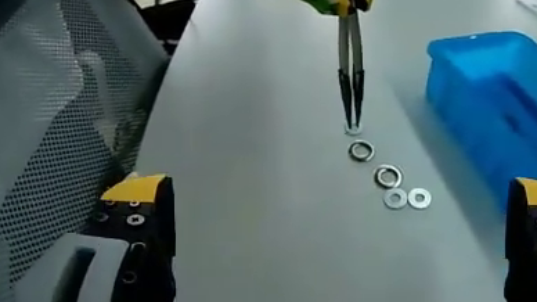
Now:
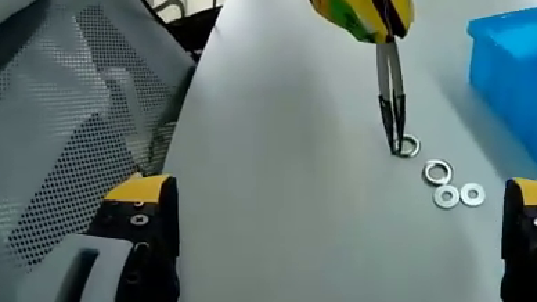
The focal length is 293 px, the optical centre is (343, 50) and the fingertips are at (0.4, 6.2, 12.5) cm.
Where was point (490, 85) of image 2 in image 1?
[444, 102]
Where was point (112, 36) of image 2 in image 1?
[91, 23]
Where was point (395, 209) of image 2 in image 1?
[349, 206]
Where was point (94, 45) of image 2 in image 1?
[74, 30]
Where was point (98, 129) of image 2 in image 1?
[76, 114]
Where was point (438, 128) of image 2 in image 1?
[392, 136]
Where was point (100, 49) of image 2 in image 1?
[79, 34]
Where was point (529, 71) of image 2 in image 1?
[483, 91]
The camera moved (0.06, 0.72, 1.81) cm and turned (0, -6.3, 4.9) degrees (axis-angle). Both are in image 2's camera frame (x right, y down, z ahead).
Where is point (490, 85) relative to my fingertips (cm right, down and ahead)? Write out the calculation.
In image 1: (444, 102)
Lens distortion: too large to triangulate
Depth by eye ≈ 19.9 cm
Right of the camera ≈ 11.0 cm
Down from the camera ≈ 2.6 cm
From the fingertips = (right, down, depth) − fingertips = (11.0, 2.6, 19.9) − (0.4, 6.2, 12.5) = (10.6, -3.6, 7.4) cm
If I closed now, would that point be between the fingertips? no
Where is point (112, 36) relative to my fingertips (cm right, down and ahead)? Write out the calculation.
In image 1: (91, 23)
Lens distortion: too large to triangulate
Depth by eye ≈ 21.8 cm
Right of the camera ≈ -22.3 cm
Down from the camera ≈ -1.4 cm
From the fingertips = (right, down, depth) − fingertips = (-22.3, -1.4, 21.8) − (0.4, 6.2, 12.5) = (-22.7, -7.6, 9.3) cm
If I closed now, would that point be between the fingertips? no
